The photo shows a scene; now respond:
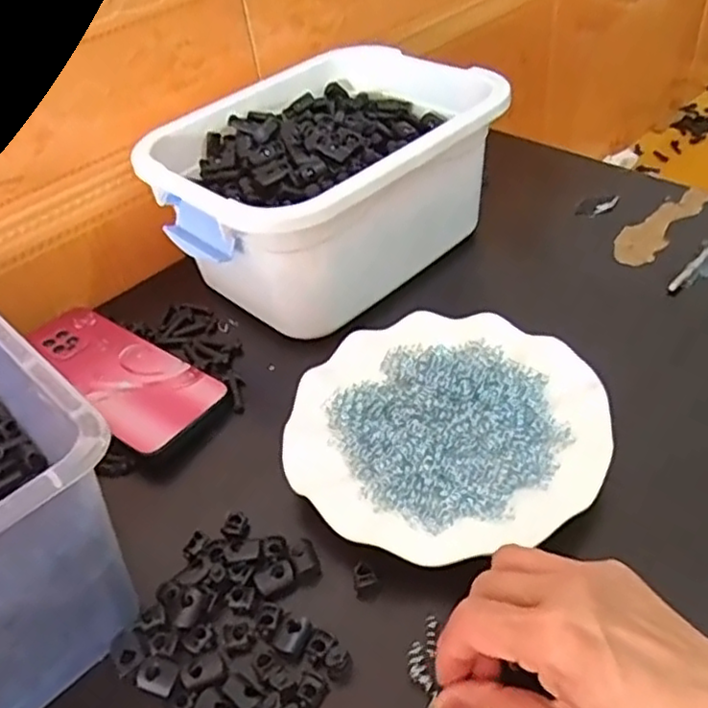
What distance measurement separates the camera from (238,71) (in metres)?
0.564

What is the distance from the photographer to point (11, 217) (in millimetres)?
487

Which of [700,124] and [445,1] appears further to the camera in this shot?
[700,124]

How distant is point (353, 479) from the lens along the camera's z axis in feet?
1.295

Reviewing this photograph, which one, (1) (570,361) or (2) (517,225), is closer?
(1) (570,361)

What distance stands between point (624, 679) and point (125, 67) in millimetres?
488

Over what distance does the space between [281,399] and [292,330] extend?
57 mm

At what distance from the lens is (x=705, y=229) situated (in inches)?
21.31

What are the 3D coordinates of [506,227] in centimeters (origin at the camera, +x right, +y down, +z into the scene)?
(12.4, -10.3, 55.8)

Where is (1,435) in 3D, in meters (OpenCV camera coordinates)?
(-0.201, 0.046, 0.390)

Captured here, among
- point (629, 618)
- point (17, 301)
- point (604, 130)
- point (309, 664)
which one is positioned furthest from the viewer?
point (604, 130)

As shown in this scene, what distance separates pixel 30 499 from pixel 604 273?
1.417ft

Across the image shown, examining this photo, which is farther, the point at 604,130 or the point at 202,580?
the point at 604,130

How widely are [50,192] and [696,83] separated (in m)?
1.134

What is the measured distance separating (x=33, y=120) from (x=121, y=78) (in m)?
0.071

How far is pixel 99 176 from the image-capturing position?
515 millimetres

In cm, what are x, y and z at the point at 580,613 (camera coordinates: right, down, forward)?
(8.7, 10.0, 26.4)

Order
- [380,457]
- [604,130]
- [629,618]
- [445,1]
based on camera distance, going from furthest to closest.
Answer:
1. [604,130]
2. [445,1]
3. [380,457]
4. [629,618]

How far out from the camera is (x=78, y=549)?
291mm

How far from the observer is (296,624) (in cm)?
34.3

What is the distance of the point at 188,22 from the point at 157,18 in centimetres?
2.6

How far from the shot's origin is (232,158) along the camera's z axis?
0.513 meters

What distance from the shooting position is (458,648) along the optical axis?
0.296 m
